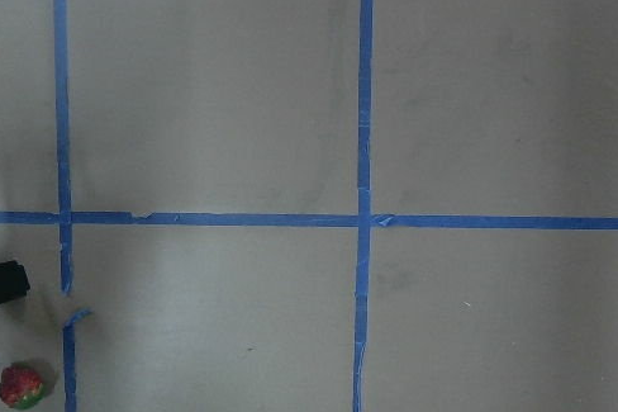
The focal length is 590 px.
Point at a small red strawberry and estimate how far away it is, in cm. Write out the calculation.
Pixel: (22, 383)
Endpoints: (0, 387), (43, 387)
Apparent size = 43 - 0 = 43 px
True size ≈ 3.3 cm
Distance from the camera = focal length · true size / apparent size = 590 · 3.3 / 43 = 45.3 cm
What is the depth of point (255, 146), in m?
0.475
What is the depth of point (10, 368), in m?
0.485
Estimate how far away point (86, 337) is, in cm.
49.1
